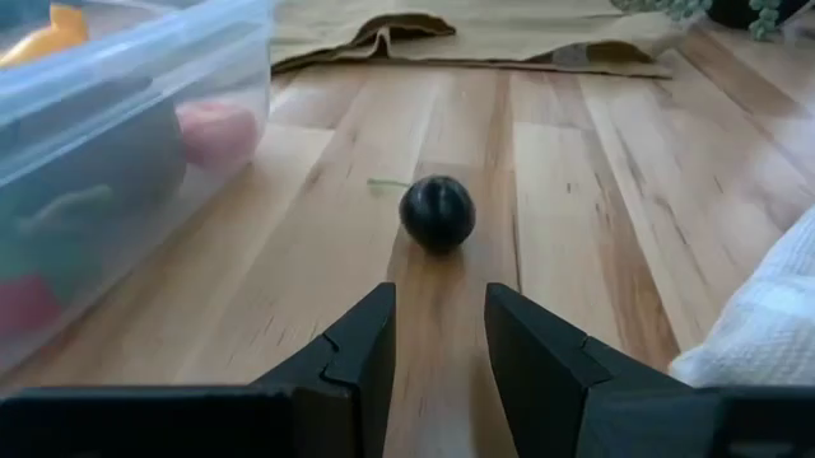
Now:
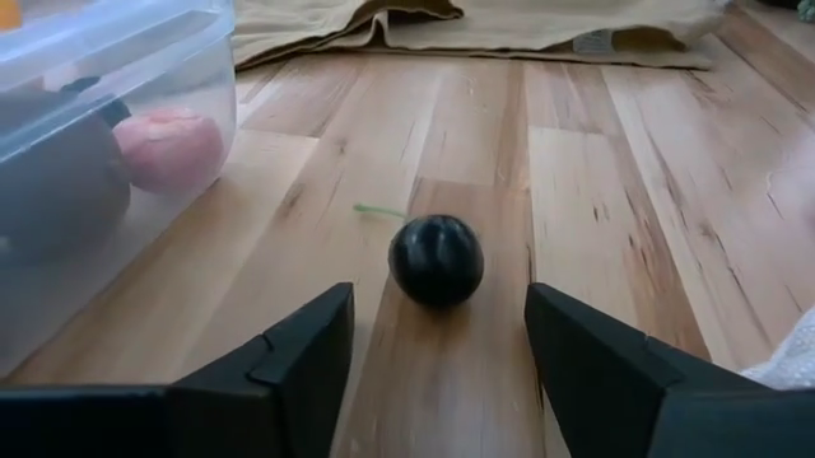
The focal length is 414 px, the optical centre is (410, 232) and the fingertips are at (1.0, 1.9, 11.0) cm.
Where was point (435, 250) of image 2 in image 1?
[437, 204]
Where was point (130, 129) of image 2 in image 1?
[185, 115]
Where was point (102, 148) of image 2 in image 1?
[170, 126]
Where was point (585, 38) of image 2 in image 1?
[563, 51]
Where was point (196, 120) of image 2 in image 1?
[237, 110]
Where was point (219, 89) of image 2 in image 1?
[257, 84]
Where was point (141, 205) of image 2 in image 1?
[193, 177]
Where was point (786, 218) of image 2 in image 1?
[725, 193]
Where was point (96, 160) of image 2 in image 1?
[165, 136]
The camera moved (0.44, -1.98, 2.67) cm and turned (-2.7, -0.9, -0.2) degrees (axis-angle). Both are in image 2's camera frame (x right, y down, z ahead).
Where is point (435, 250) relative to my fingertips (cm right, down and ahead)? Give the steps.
In image 1: (437, 204)
Lens distortion: small
With the camera's turn undone = (437, 204) rotated by (2.7, 0.9, 0.2) degrees = (444, 184)
Shift in y = 184 − 250 = -66 px
Pixels from centre = 184 − 232 = -48 px
Depth = (focal length × move down − pixels from centre × move ahead) / shift = (414 × (-1.98) − (-48) × 2.67) / (-66) = (-819.72 − (-128.16)) / (-66) = -691.56 / (-66) = 10.5 cm
Right of the camera = (x − centre x) × depth / focal length = (435 − 410) × 10.5 / 414 = 0.6 cm
Down from the camera = (y − centre y) × depth / focal length = (250 − 232) × 10.5 / 414 = 0.5 cm
From the fingertips = (right, down, depth) − fingertips = (0.6, 0.5, 10.5) − (1.0, 1.9, 11.0) = (-0.4, -1.4, -0.5) cm
Between the fingers? maybe
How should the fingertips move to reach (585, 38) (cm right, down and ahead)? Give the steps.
In image 1: (563, 51)
Lens distortion: small
With the camera's turn undone = (563, 51) rotated by (2.7, 0.9, 0.2) degrees = (575, 27)
Shift in y = 27 − 38 = -11 px
Pixels from centre = 27 − 232 = -205 px
Depth = (focal length × move down − pixels from centre × move ahead) / shift = (414 × (-1.98) − (-205) × 2.67) / (-11) = (-819.72 − (-547.35)) / (-11) = -272.37 / (-11) = 24.8 cm
Right of the camera = (x − centre x) × depth / focal length = (585 − 410) × 24.8 / 414 = 10.5 cm
Down from the camera = (y − centre y) × depth / focal length = (38 − 232) × 24.8 / 414 = -11.6 cm
From the fingertips = (right, down, depth) − fingertips = (10.5, -11.6, 24.8) − (1.0, 1.9, 11.0) = (9.5, -13.5, 13.8) cm
Between the fingers? no
